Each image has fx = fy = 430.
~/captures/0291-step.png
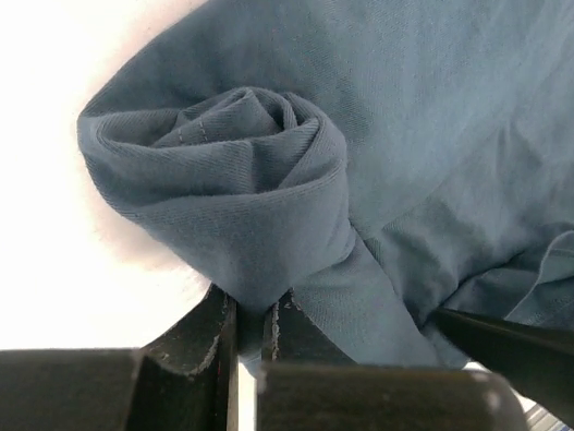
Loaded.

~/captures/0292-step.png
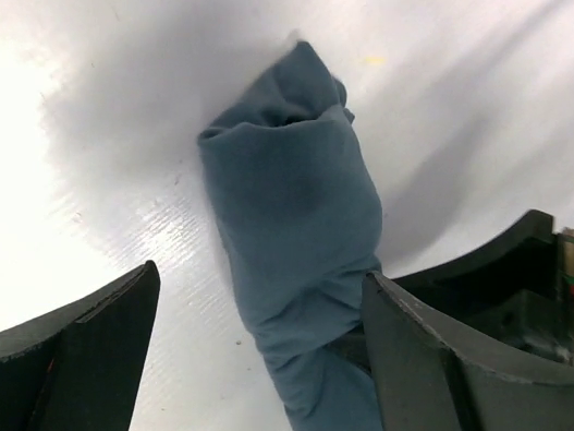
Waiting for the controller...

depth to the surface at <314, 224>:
19.8cm
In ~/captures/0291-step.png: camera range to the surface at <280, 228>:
11.2cm
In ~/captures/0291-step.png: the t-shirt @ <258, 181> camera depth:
11.6cm
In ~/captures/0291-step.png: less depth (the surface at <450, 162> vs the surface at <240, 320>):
The surface at <240, 320>
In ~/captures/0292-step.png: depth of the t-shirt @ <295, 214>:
19.6cm
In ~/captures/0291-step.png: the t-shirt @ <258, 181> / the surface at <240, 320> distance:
3.7cm
